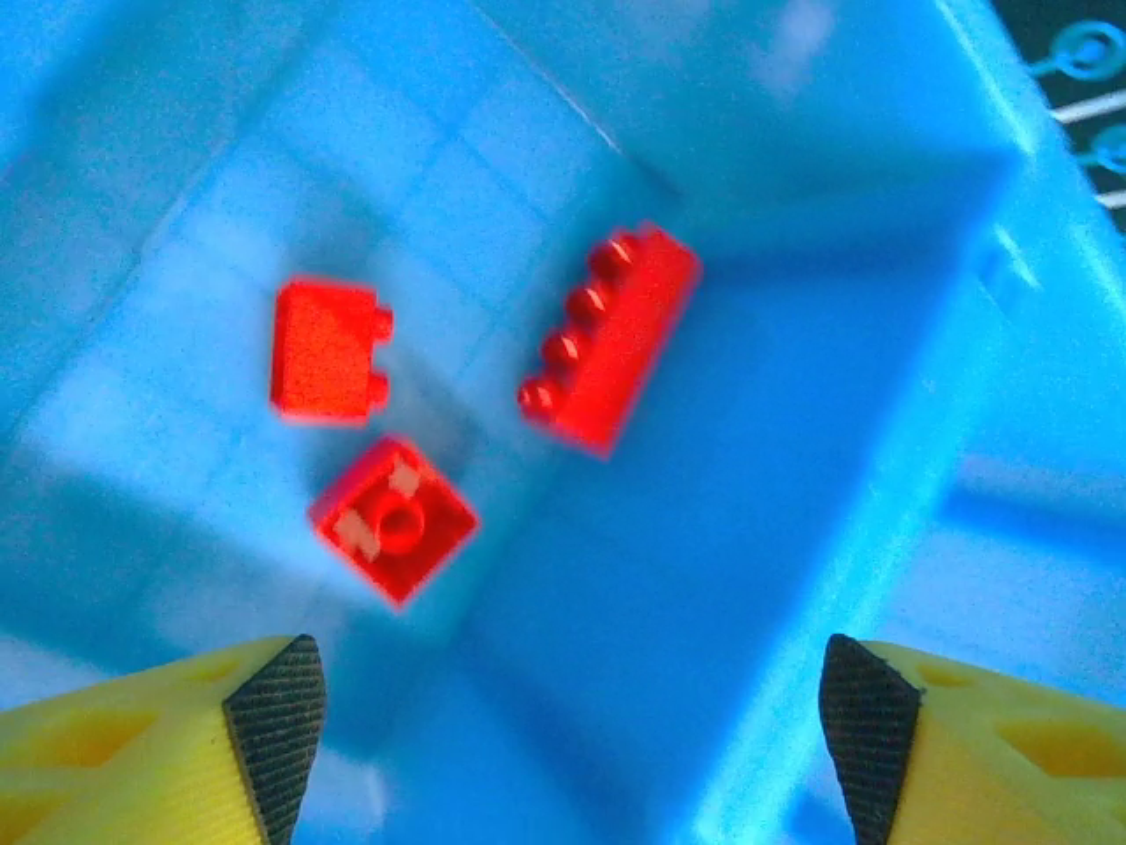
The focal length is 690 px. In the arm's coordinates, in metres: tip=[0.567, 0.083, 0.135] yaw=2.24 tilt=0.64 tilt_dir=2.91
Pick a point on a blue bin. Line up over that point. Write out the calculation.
Blue bin: pixel (600, 678)
Going straight down, the gripper lands at: (384, 521)
Offset right in the image ≈ 0.035 m
Offset up in the image ≈ -0.030 m
Image right, in the arm's axes = (cos(yaw), sin(yaw)) = (cos(2.24), sin(2.24)) = (-0.620, 0.784)
Image up, in the arm's axes = (-sin(yaw), cos(yaw)) = (-0.784, -0.620)
Move = offset right × image right + offset up × image up = 0.035 × (-0.620, 0.784) + (-0.030) × (-0.784, -0.620) = (0.002, 0.046) m
New position = tip + move = (0.567, 0.083) + (0.002, 0.046) = (0.569, 0.129) m
Length of the move = √(0.002² + 0.046²) = 0.046 m
Lined up before moving (within 0.02 m)? 0.046 ≥ 0.02, so no
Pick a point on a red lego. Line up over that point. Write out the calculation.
Red lego: pixel (393, 514)
Going straight down, the gripper lands at: (384, 521)
Offset right in the image ≈ 0.003 m
Offset up in the image ≈ 0.000 m
Image right, in the arm's axes = (cos(yaw), sin(yaw)) = (cos(2.24), sin(2.24)) = (-0.620, 0.784)
Image up, in the arm's axes = (-sin(yaw), cos(yaw)) = (-0.784, -0.620)
Move = offset right × image right + offset up × image up = 0.003 × (-0.620, 0.784) + 0.000 × (-0.784, -0.620) = (-0.002, 0.002) m
New position = tip + move = (0.567, 0.083) + (-0.002, 0.002) = (0.565, 0.085) m
Length of the move = √((-0.002)² + 0.002²) = 0.003 m
Lined up before moving (within 0.02 m)? 0.003 < 0.02, so yes
